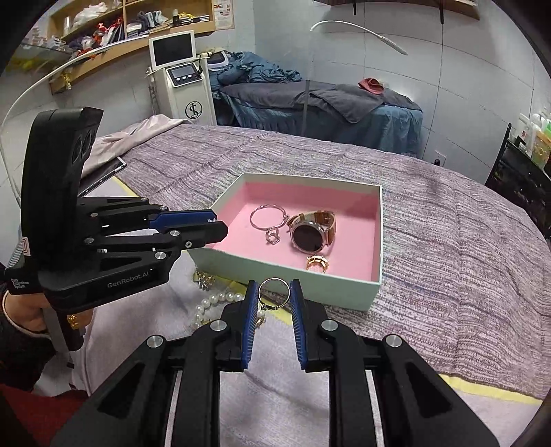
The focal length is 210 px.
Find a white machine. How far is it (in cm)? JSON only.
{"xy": [178, 73], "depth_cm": 103.1}
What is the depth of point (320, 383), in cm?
13.3
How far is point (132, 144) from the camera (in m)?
0.567
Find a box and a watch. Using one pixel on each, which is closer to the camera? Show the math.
Box: at (351, 283), depth ≈ 15.3 cm
Watch: at (312, 228), depth ≈ 21.9 cm
Depths: 15.3 < 21.9
Closer: box
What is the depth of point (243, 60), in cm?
138.3
